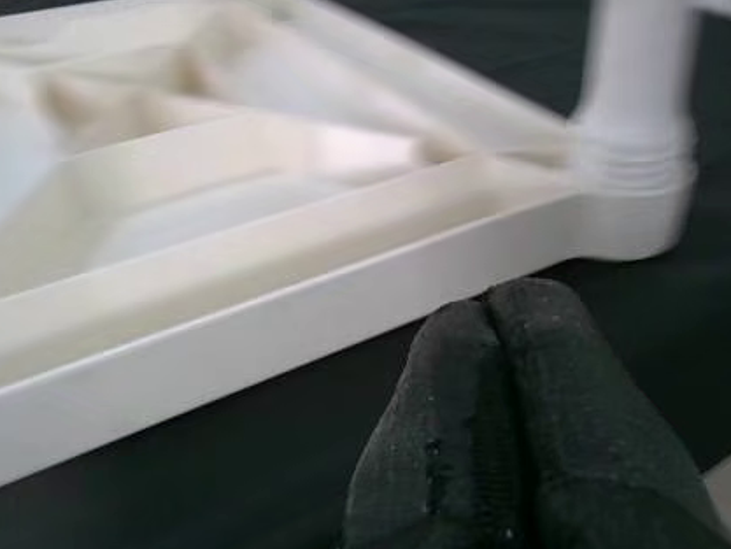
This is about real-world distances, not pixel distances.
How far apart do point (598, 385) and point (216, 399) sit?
21.1cm

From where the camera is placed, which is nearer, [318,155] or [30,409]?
[30,409]

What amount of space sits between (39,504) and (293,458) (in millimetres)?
78

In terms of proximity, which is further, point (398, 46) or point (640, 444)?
point (398, 46)

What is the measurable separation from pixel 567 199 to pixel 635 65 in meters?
0.060

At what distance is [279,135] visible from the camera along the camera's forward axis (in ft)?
1.279

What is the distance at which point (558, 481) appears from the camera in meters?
0.062

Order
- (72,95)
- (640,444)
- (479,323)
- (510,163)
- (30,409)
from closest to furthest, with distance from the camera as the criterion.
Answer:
(640,444)
(479,323)
(30,409)
(510,163)
(72,95)

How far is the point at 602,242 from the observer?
0.302m

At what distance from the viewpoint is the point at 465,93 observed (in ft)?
1.367

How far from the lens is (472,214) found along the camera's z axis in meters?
0.319

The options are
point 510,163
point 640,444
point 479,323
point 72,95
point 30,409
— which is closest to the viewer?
point 640,444

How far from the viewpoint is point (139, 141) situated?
375mm

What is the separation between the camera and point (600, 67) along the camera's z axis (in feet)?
0.896

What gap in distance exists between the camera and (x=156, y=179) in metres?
0.382

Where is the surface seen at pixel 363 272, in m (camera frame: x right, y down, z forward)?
(0.000, -0.001, 0.262)

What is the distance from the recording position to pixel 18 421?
234 mm

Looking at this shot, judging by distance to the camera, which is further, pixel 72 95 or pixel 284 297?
pixel 72 95

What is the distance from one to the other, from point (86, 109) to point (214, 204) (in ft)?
0.491

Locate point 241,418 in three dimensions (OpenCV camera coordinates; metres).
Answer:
(-0.043, 0.050, 0.260)

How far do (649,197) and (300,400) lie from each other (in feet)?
0.530

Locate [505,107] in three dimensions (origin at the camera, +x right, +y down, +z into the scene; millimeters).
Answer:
(77, -91, 381)
